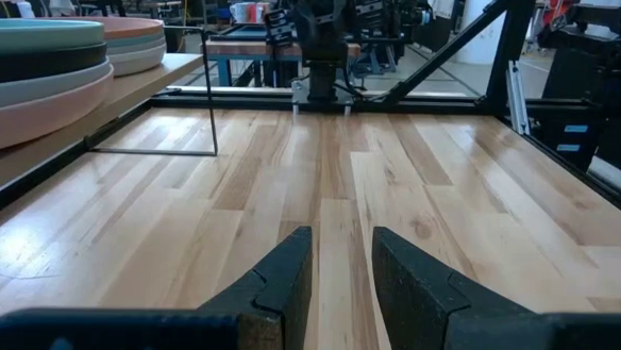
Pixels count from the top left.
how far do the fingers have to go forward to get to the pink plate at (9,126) 7 cm in the pointing direction.
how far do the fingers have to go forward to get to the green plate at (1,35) 7 cm in the pointing direction.
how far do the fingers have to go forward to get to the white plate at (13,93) 7 cm in the pointing direction.
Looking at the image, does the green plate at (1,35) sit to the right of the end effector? No.
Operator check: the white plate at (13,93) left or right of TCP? Left, I think.
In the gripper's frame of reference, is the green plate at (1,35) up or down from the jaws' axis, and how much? The TCP, moving up or down in the gripper's frame to center on the green plate at (1,35), needs to go 7 cm up.
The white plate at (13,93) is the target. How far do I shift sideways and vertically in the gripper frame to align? The gripper should go 15 cm left and 4 cm up.
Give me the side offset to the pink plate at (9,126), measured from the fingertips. 16 cm left or so.
